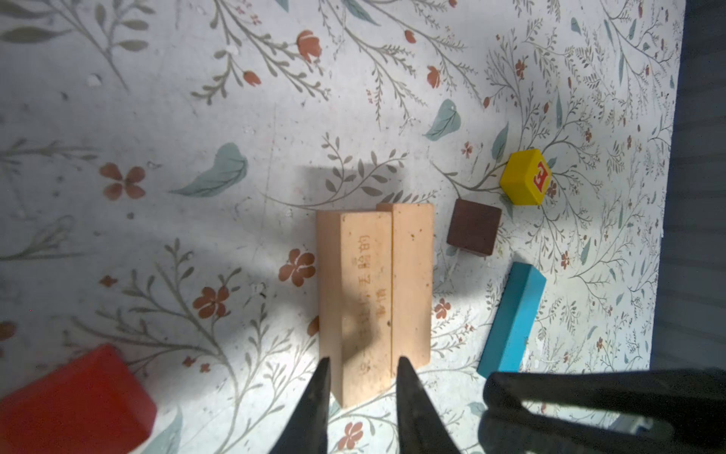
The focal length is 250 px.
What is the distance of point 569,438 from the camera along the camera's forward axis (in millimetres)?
81

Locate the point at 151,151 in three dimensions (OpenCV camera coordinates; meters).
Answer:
(-0.074, -0.025, 0.089)

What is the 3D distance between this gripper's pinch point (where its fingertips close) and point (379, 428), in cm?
8.5

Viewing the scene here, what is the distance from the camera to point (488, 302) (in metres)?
0.200

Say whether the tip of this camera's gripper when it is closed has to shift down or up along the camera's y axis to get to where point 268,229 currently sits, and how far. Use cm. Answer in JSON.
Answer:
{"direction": "up", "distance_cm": 5.0}

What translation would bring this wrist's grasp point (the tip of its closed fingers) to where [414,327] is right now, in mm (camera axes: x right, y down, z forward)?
(25, -7, 27)

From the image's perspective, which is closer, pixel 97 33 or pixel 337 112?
pixel 97 33

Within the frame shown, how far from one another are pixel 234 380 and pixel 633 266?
0.535m

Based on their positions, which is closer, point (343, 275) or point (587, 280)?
point (343, 275)

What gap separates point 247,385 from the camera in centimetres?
11.2

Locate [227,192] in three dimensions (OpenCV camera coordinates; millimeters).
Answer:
(-54, -13, 102)

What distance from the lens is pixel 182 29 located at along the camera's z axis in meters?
0.091

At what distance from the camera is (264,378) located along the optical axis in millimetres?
115

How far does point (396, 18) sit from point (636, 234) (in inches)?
18.55

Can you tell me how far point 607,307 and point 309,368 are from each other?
0.410m

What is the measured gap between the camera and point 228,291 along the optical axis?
0.105m

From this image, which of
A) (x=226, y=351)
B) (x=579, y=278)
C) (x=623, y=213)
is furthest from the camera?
(x=623, y=213)

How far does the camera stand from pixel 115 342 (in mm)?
88

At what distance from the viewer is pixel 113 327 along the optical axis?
87mm

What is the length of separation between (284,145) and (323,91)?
0.102 ft

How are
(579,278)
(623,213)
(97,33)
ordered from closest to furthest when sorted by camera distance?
(97,33), (579,278), (623,213)

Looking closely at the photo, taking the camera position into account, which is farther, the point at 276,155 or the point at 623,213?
the point at 623,213

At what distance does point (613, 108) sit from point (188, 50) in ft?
1.381

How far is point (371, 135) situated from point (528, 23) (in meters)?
0.175

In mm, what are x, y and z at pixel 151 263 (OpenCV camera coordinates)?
(-76, 12, 91)

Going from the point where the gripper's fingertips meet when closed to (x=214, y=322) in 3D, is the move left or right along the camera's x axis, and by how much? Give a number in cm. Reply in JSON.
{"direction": "left", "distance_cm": 5.9}

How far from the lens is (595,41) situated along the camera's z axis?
0.862ft
